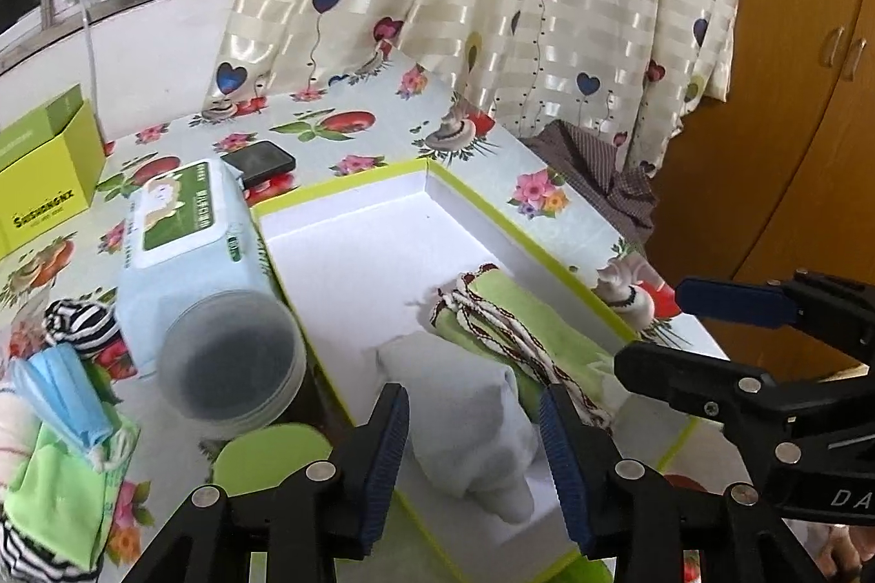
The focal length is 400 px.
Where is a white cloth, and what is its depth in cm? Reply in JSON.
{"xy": [474, 442], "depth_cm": 14.7}
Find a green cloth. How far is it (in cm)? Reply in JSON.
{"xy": [571, 351], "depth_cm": 20.0}
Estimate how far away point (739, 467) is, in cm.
19.3
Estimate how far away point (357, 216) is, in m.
0.302
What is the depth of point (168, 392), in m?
0.124
